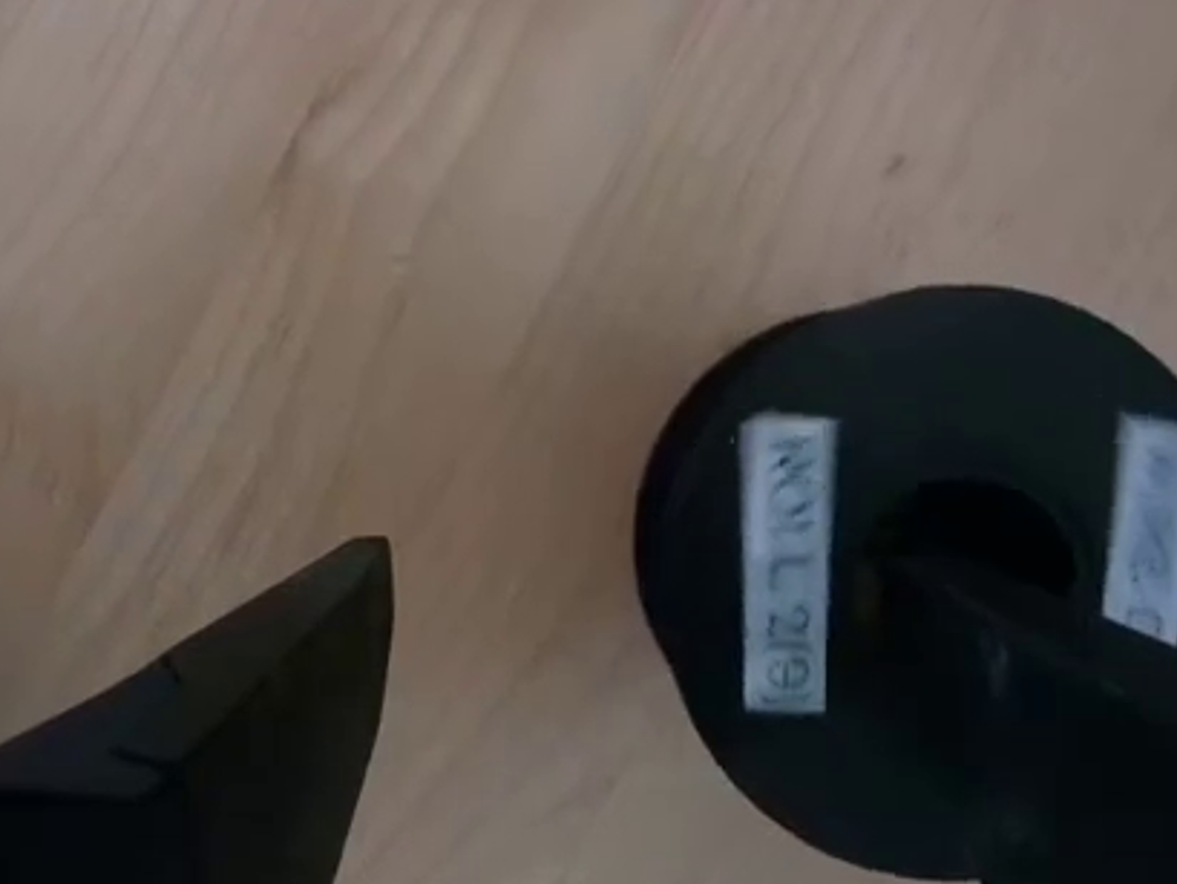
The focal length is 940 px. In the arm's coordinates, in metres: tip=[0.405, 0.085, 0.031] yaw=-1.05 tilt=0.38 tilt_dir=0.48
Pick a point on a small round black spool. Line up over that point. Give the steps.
Small round black spool: at (974, 381)
Spot straight below the gripper: (642, 580)
Gap right in the picture: about 0.035 m
Gap up in the picture: about 0.024 m
Picture right, in the arm's axes = (cos(yaw), sin(yaw)) = (cos(-1.05), sin(-1.05)) = (0.498, -0.867)
Picture up, in the arm's axes = (-sin(yaw), cos(yaw)) = (0.867, 0.498)
Move = gap right * picture right + gap up * picture up = 0.035 * (0.498, -0.867) + 0.024 * (0.867, 0.498) = (0.038, -0.018) m
Goal = tip + move = (0.405, 0.085) + (0.038, -0.018) = (0.443, 0.067) m
Length of the move = sqrt(0.038^2 + (-0.018)^2) = 0.042 m
Lined up already (within 0.02 m)? 0.042 >= 0.02, so no
